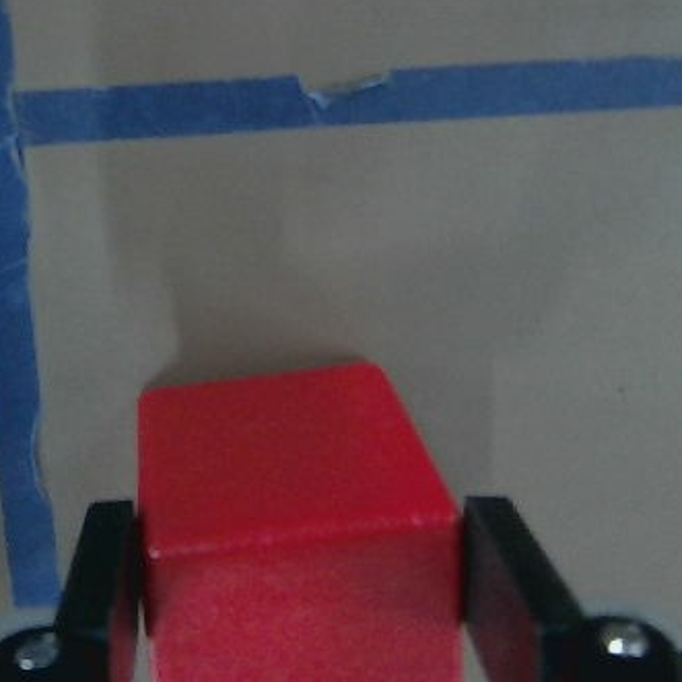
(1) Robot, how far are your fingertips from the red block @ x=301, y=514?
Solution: 1.9 centimetres
